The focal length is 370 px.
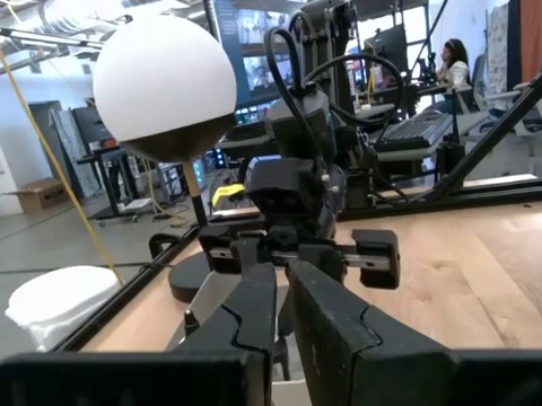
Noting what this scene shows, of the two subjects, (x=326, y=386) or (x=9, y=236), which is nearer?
(x=326, y=386)

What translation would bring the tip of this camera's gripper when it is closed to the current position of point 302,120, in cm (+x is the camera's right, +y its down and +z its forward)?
(2.5, -9.4, 22.0)

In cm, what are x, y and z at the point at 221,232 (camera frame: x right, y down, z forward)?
(-4.7, 2.8, 34.3)

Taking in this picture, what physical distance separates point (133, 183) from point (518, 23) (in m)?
4.952

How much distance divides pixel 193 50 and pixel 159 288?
378 mm

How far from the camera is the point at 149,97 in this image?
1.450 ft

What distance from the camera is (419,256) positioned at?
1.814 ft

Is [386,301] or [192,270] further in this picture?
[192,270]

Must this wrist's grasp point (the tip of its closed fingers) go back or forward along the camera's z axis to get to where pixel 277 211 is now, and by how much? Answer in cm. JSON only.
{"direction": "forward", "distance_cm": 21.7}

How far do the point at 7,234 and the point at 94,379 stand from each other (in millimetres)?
6121

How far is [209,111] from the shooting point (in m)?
0.470

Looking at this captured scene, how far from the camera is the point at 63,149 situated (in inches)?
199.62

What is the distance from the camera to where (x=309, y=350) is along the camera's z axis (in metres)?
0.085

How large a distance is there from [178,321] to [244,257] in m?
0.233

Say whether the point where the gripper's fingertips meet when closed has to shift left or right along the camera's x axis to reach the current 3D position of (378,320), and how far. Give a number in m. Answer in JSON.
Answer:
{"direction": "right", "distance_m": 0.018}

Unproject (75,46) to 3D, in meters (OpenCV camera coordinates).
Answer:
(-2.797, -2.234, 5.022)

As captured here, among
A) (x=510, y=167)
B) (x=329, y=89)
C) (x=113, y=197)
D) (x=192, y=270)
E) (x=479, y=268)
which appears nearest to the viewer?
(x=329, y=89)

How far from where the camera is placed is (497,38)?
4.433 meters

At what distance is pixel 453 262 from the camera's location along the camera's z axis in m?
0.517

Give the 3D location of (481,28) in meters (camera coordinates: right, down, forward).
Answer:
(2.513, -2.089, 4.563)

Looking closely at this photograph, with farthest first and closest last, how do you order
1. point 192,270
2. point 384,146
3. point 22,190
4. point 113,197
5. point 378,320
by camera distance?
point 22,190 → point 113,197 → point 384,146 → point 192,270 → point 378,320

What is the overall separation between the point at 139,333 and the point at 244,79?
105.5 centimetres

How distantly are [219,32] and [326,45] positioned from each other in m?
0.872

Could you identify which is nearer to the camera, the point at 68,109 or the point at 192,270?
the point at 192,270

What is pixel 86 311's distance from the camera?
1.165m

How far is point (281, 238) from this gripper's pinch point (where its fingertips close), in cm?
21.3

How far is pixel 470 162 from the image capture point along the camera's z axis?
0.680 meters
